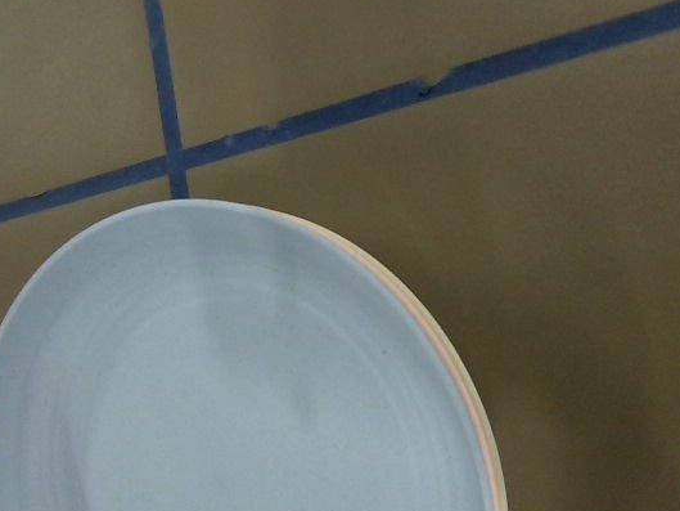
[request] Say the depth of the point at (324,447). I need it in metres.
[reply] 0.240
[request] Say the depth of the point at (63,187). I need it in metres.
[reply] 0.317
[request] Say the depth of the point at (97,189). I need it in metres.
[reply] 0.307
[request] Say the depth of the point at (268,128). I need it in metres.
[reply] 0.267
